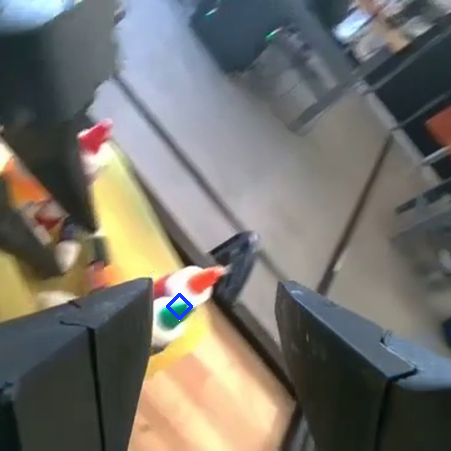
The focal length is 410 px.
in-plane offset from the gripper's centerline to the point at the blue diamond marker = 1 cm to the left, 8 cm down
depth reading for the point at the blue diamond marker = 25 cm
